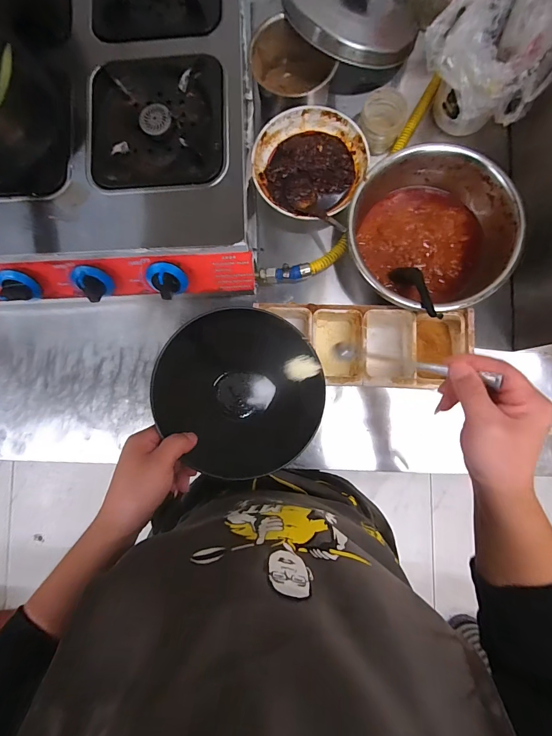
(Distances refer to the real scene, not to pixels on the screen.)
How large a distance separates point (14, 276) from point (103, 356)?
16.2 centimetres

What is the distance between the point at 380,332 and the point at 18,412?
1.960ft

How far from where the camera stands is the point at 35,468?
1.310m

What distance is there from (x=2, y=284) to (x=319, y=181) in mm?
491

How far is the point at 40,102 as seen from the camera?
16.28 inches

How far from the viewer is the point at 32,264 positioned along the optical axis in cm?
49.9

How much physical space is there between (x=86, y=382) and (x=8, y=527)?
1.118 metres

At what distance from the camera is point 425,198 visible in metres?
0.538

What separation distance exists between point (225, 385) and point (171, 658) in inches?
12.08

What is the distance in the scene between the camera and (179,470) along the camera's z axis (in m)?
0.406

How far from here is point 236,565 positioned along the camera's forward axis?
0.836 feet

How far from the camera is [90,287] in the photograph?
50.3cm

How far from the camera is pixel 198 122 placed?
47.7 cm

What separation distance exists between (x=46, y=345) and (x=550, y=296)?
0.763 meters

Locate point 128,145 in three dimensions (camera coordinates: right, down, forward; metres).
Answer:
(-0.200, -0.301, 0.472)

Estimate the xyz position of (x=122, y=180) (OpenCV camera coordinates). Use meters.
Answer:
(-0.210, -0.258, 0.479)

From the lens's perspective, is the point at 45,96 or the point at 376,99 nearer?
the point at 45,96

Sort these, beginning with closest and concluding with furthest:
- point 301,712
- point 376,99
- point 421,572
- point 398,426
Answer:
point 301,712 → point 376,99 → point 398,426 → point 421,572

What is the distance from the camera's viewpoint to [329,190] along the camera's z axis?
1.774ft

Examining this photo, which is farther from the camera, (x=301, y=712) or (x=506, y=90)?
(x=506, y=90)

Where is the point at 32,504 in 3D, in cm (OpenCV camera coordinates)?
(-91.6, 51.5, 131.2)

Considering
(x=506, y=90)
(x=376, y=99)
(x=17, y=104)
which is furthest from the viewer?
(x=376, y=99)

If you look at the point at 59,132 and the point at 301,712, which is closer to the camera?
the point at 301,712
